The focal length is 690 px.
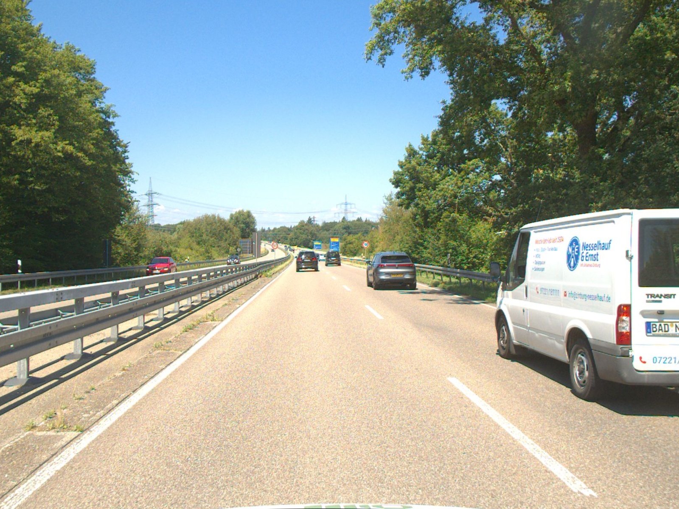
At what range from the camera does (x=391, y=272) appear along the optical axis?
89.7 ft

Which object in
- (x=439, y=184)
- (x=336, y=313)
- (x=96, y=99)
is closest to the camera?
(x=336, y=313)

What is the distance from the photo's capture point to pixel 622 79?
59.6 feet

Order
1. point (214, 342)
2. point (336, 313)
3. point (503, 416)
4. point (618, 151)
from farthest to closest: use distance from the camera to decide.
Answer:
point (618, 151) → point (336, 313) → point (214, 342) → point (503, 416)

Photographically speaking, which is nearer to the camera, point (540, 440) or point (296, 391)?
point (540, 440)

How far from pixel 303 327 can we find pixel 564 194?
41.3 ft

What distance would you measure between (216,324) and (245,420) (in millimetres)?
8957

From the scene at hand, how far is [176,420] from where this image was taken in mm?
6156

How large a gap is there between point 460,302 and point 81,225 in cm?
3461

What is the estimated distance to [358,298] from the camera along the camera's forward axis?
23207mm

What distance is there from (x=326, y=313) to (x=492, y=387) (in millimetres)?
9717

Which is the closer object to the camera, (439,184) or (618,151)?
(618,151)

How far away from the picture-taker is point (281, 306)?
19.7m

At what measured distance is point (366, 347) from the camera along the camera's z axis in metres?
11.2

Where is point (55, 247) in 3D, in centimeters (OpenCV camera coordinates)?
(-1930, -48, 4612)

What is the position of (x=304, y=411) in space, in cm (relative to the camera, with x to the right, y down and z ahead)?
(-33, 145, 665)

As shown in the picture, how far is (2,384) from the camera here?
8.01 meters

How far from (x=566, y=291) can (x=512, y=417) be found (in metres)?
2.11

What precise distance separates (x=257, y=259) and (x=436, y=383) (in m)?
43.6

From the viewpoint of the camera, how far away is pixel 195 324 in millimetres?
14180

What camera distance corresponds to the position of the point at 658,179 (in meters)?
18.6

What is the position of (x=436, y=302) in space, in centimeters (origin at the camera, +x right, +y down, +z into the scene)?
(300, 141, 2138)

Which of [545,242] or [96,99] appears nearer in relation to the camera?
[545,242]
